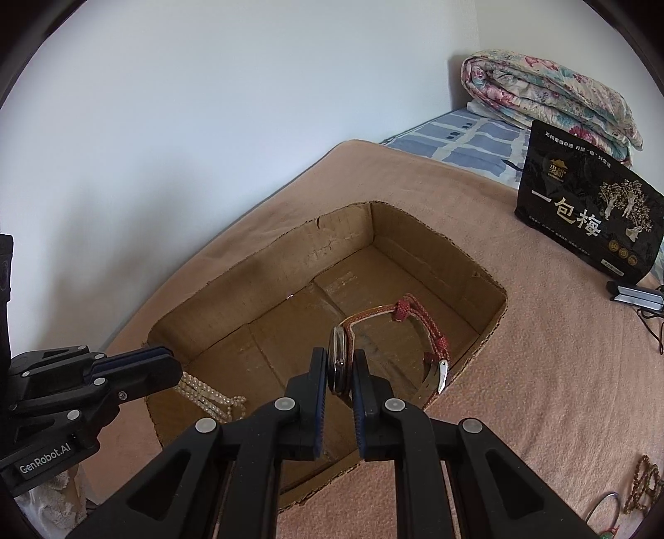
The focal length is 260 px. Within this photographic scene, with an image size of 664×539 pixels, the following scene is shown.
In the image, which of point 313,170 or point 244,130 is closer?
point 244,130

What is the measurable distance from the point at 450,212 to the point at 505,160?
0.950 ft

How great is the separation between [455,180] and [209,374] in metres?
0.43

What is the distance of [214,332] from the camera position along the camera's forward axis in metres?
0.23

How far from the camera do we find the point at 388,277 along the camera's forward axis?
251 mm

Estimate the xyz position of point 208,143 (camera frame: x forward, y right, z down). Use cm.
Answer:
(28.8, -17.7, -20.5)

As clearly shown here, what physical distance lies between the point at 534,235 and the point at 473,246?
0.362 ft

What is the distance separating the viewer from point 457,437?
2.55 inches

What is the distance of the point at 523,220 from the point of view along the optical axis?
0.28 meters

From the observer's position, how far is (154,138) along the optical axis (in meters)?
0.22

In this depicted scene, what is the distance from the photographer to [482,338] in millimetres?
141

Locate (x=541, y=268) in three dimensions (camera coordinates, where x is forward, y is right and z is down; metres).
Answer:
(0.231, 0.249, -0.023)

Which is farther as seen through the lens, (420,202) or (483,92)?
(483,92)

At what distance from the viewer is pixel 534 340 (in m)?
0.18

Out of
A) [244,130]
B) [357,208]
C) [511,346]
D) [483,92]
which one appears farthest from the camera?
[483,92]

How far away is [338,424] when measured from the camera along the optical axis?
6.87 inches

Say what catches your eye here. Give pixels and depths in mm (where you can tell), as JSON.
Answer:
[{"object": "watch", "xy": [338, 365], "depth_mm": 108}, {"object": "pearl necklace", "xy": [208, 394]}, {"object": "cardboard box", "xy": [415, 249], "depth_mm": 230}]

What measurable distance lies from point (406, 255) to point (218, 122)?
0.31m
